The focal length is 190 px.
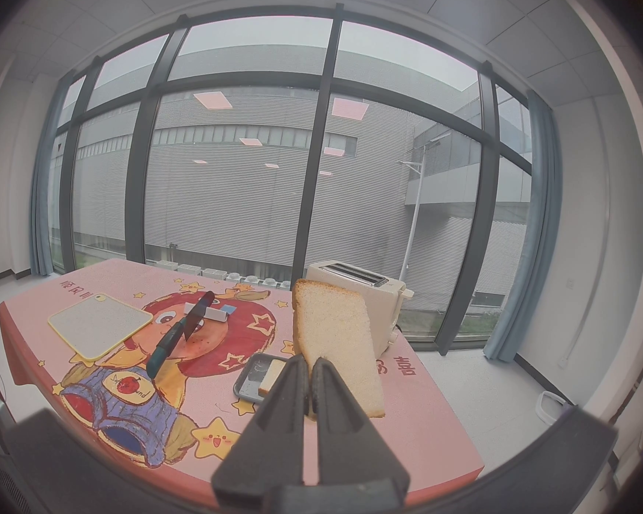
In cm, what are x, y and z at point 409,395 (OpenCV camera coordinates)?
(17.0, 26.1, 29.9)

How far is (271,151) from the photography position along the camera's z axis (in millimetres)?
1265

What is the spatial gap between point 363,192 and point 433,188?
577mm

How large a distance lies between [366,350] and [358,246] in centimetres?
133.7

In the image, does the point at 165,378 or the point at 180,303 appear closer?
the point at 165,378

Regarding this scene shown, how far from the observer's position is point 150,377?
0.648 ft

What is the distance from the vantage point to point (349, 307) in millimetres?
116

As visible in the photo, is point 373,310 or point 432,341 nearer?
point 373,310

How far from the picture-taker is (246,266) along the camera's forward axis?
144.5cm

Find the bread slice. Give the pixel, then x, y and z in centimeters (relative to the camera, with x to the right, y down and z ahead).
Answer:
(337,346), at (0.9, 4.8, 9.7)

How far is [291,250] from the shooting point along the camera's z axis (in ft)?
4.689

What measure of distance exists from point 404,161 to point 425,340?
159.1 centimetres

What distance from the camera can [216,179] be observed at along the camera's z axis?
1292 millimetres

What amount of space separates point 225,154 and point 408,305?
1.907 m

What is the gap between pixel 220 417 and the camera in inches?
7.93

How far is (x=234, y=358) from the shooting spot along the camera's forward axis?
12.84 inches

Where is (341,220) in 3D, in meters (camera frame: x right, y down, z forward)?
(0.146, -0.262, 1.357)

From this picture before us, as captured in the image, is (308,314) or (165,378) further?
(165,378)
